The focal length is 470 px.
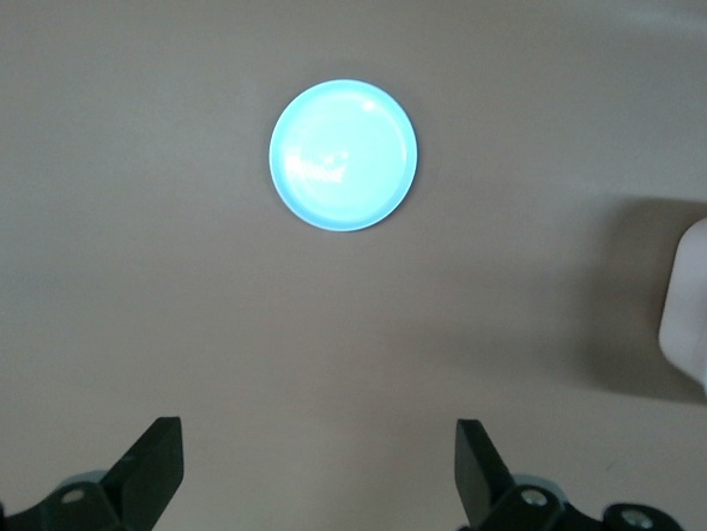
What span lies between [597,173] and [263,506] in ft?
2.110

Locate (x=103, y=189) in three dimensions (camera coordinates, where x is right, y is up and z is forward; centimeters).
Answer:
(-33.9, 10.2, 62.4)

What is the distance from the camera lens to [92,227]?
631 millimetres

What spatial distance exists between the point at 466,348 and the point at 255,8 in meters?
0.514

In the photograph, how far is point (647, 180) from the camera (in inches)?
22.78

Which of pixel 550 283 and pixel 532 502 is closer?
pixel 532 502

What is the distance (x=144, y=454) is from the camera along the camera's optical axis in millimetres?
123

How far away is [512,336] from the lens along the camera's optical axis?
613 millimetres

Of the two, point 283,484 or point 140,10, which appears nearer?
point 140,10

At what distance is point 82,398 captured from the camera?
2.177ft

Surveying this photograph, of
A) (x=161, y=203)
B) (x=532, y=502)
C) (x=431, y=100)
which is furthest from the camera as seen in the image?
(x=161, y=203)

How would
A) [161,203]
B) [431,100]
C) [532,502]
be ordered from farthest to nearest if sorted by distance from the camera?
[161,203] → [431,100] → [532,502]

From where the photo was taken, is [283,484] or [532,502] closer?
[532,502]

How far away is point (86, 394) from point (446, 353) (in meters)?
0.518

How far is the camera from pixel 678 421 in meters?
0.612

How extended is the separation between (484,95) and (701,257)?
0.309 m

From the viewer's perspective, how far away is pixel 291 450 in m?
0.652

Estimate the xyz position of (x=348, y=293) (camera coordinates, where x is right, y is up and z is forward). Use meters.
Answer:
(-0.007, -0.037, 0.620)

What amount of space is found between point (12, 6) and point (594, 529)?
810 mm

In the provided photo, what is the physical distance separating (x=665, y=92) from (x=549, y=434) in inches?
17.98

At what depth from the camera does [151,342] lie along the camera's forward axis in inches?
25.44

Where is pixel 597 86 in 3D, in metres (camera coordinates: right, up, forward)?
(0.298, 0.218, 0.569)

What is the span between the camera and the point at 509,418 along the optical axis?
627 mm
